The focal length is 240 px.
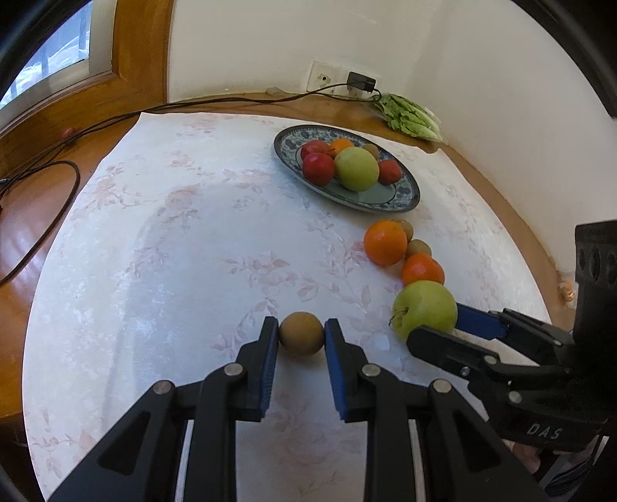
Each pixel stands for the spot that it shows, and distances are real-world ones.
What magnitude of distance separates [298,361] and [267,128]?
1.010 ft

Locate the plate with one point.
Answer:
(405, 201)

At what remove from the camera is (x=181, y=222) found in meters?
0.163

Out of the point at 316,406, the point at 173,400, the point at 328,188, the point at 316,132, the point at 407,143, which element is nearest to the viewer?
the point at 173,400

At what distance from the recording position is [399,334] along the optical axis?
0.137 meters

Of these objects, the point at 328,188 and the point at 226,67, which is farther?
the point at 226,67

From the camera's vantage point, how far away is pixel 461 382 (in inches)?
5.34

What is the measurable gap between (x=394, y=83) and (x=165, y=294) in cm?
85.3

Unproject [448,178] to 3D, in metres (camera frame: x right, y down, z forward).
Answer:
(0.273, -0.157, 0.349)

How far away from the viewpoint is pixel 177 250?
0.149 meters

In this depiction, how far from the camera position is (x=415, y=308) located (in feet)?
0.415

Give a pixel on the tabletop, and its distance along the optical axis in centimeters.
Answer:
(174, 239), 15.2 centimeters

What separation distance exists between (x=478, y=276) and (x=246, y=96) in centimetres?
50.9

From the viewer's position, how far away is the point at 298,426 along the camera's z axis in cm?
10.3

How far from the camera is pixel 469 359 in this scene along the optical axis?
87 millimetres

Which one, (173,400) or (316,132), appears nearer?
(173,400)

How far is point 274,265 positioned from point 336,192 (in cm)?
10.5

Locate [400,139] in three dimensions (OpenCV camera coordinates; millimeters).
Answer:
(220, -268, 425)

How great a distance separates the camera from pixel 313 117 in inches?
14.75

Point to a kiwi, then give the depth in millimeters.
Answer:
(301, 333), 111 millimeters
